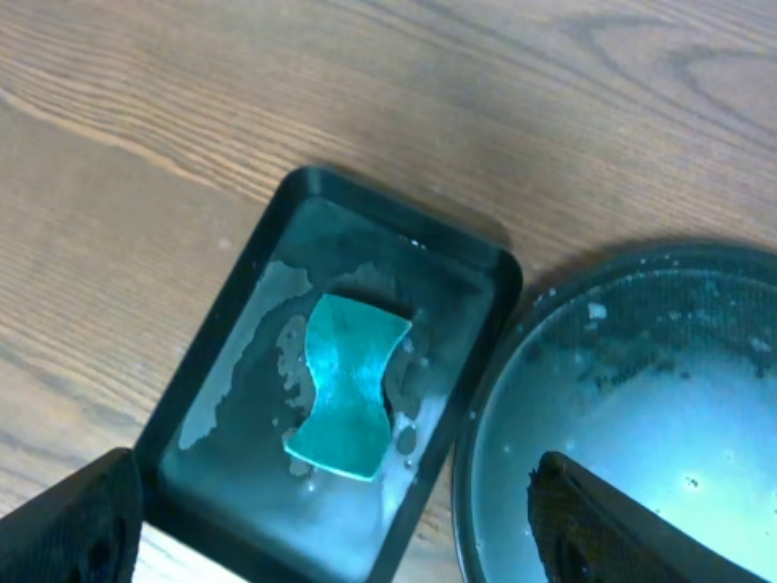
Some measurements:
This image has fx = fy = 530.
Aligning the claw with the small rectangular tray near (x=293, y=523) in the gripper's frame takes 2.9 centimetres to the left and 23.6 centimetres down.
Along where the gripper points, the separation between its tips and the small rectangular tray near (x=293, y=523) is 18.8 centimetres.
